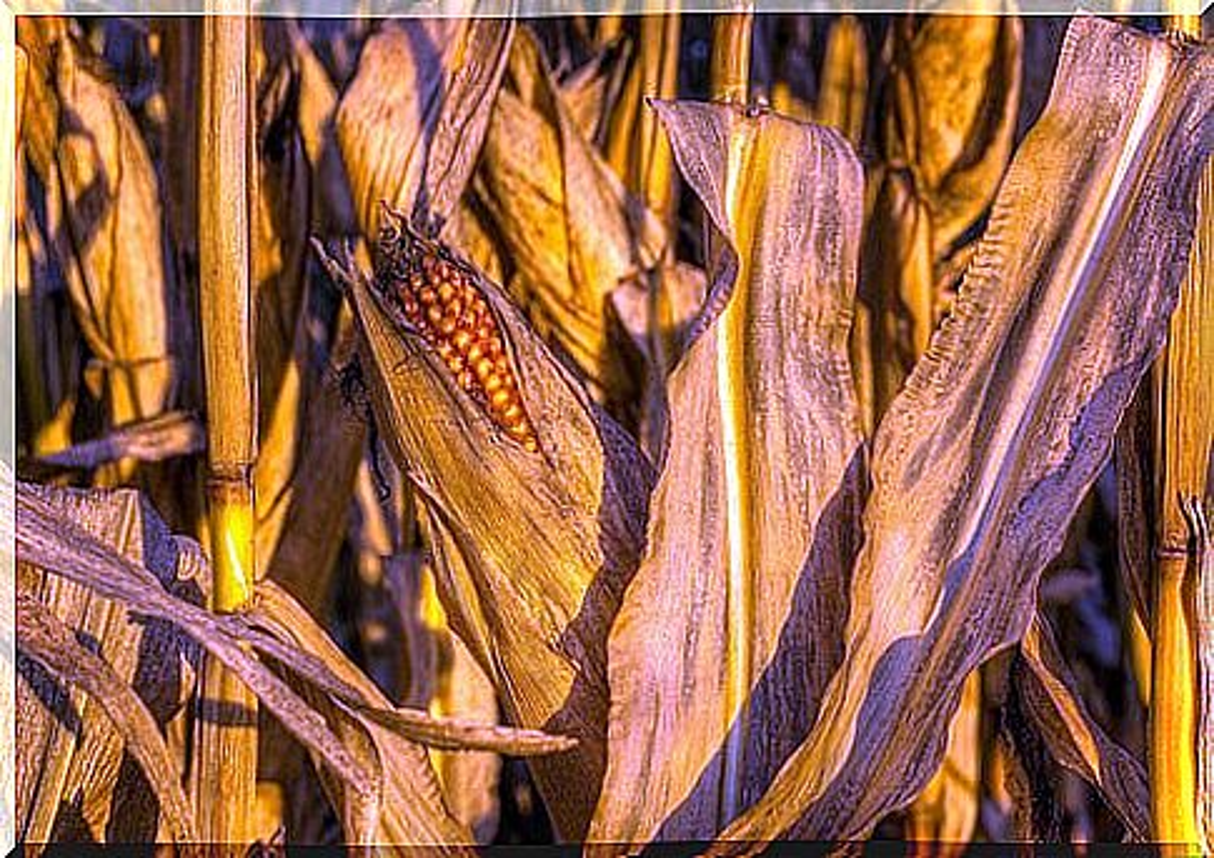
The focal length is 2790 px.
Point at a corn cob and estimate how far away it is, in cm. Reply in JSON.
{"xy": [451, 321], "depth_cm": 100.1}
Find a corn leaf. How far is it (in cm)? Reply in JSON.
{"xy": [742, 489], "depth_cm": 100.8}
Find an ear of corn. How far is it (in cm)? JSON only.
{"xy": [516, 519], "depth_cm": 100.8}
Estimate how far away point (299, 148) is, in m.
1.256
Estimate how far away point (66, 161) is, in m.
1.248
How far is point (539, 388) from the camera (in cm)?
101.4
